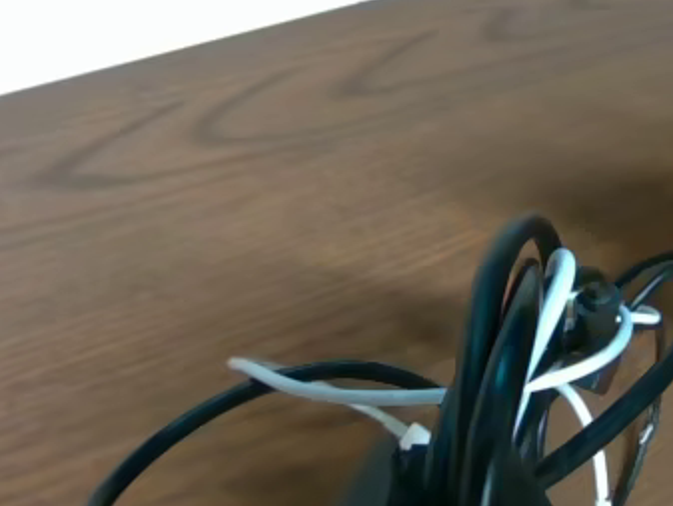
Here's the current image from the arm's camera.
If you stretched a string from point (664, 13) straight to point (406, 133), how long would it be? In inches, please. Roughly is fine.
11 inches
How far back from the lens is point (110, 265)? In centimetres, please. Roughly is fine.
38 centimetres
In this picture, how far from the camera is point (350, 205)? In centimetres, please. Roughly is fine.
40 centimetres
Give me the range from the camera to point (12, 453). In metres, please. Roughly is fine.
0.32 metres
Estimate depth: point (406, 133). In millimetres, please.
434 millimetres
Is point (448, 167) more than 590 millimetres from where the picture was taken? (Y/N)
N
